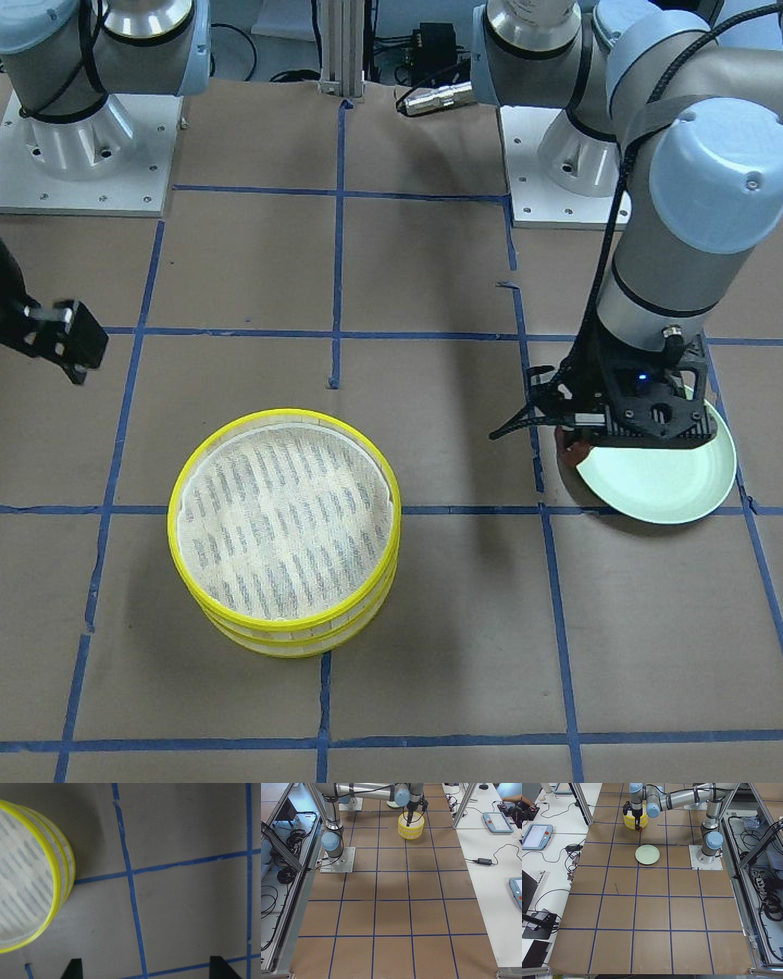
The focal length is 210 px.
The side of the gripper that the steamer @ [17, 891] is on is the left.
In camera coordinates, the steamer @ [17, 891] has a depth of 315mm.
